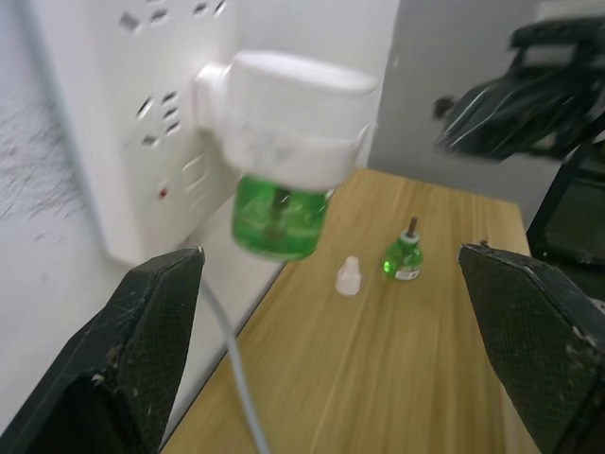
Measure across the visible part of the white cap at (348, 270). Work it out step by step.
Actual size: about 4.3 cm
Edges: (348, 257), (348, 295)
Size in the image = 295 - 257 = 38 px
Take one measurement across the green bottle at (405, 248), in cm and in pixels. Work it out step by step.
Actual size: about 3.5 cm
Edges: (388, 248), (419, 248)
Size in the image = 419 - 388 = 31 px
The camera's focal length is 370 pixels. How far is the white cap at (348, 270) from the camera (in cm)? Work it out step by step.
Distance from the camera = focal length * actual size / size in the image = 370 * 4.3 / 38 = 41.9 cm
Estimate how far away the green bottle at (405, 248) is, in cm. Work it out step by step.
Distance from the camera = focal length * actual size / size in the image = 370 * 3.5 / 31 = 41.8 cm
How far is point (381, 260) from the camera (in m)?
0.456
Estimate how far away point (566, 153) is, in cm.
18.0
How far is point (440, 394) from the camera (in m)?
0.315
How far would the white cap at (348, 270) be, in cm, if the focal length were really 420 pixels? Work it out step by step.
Distance from the camera = focal length * actual size / size in the image = 420 * 4.3 / 38 = 47.5 cm
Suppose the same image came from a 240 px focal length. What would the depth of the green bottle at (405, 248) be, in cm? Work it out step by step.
Distance from the camera = focal length * actual size / size in the image = 240 * 3.5 / 31 = 27.1 cm
